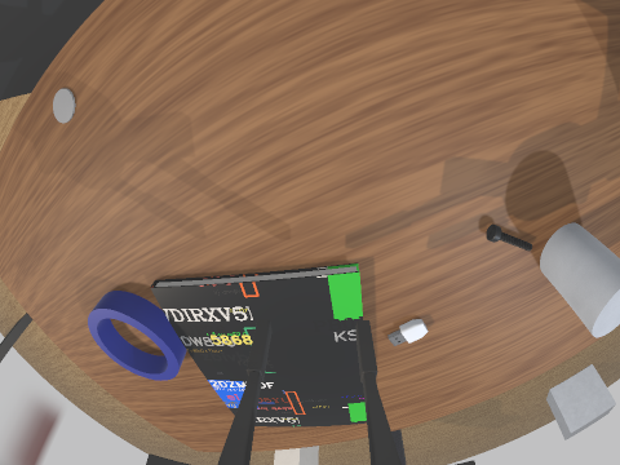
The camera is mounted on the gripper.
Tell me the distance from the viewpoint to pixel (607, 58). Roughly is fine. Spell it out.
ten centimetres

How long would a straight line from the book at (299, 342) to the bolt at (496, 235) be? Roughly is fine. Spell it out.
sixteen centimetres

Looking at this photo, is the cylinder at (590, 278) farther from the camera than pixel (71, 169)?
nope

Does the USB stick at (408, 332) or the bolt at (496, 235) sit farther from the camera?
the USB stick

